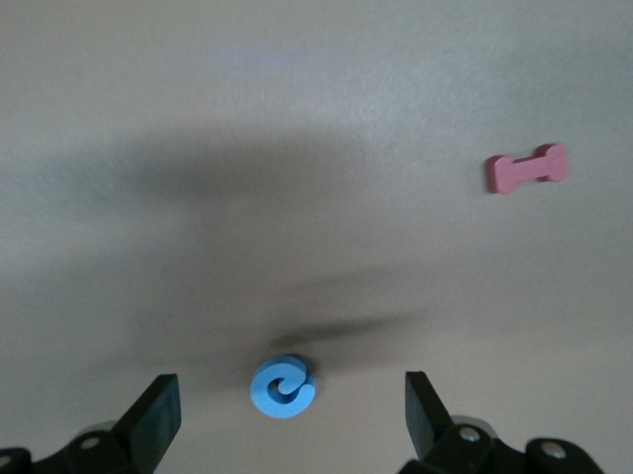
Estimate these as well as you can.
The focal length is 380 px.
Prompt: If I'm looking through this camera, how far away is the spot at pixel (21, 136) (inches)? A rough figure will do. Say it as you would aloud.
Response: seven inches

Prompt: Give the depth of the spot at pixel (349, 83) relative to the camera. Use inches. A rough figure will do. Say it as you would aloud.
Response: seven inches

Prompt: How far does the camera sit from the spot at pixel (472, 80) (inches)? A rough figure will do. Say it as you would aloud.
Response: seven inches

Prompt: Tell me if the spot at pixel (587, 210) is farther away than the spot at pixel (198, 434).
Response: no

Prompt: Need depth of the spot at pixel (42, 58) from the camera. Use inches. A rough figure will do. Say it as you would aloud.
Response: six inches

